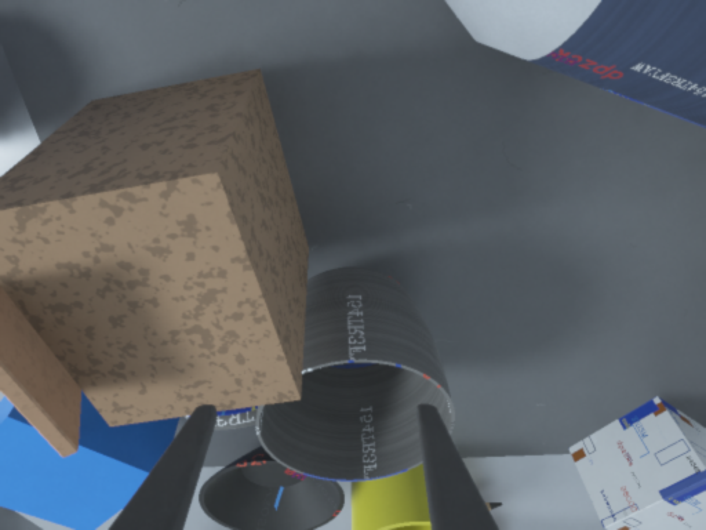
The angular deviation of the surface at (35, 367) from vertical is 21 degrees.
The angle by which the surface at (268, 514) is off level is 47 degrees.
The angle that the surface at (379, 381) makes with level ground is 79 degrees.
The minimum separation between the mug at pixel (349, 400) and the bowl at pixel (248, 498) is 5 cm.
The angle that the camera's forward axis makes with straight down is 37 degrees.
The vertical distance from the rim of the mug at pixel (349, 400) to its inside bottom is 6 cm.
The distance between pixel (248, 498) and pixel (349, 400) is 12 cm.
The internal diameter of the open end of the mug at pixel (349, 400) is 7 cm.
